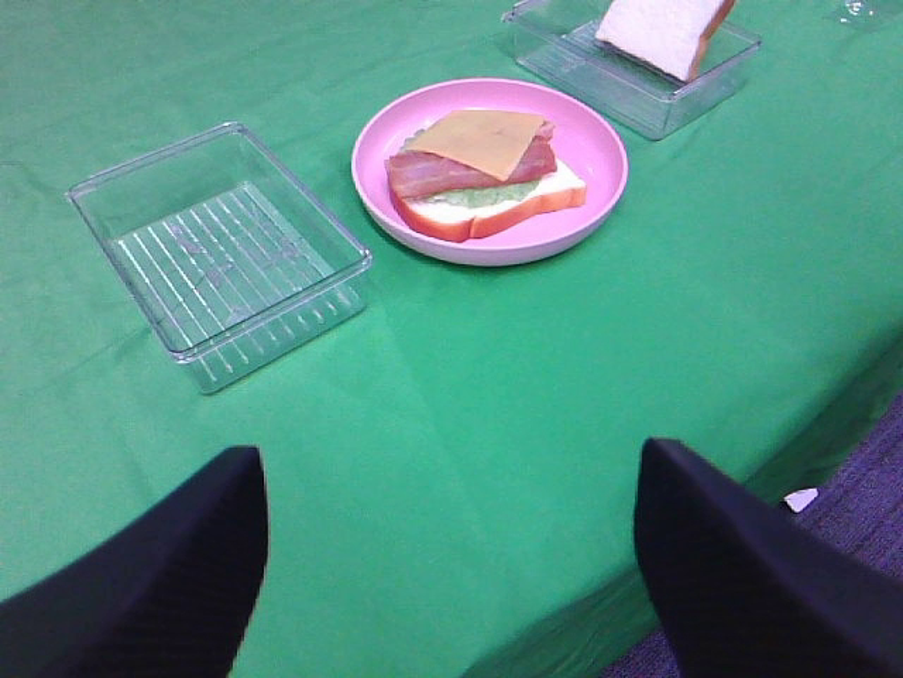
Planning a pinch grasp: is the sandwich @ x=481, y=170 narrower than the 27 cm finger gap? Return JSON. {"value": true}
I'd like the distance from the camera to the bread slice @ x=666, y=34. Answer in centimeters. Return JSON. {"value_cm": 64.2}
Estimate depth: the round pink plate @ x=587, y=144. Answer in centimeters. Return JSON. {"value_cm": 56.9}
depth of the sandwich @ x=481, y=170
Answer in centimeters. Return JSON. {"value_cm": 51.9}
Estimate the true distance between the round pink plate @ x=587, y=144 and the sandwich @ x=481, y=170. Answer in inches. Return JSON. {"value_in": 4.2}
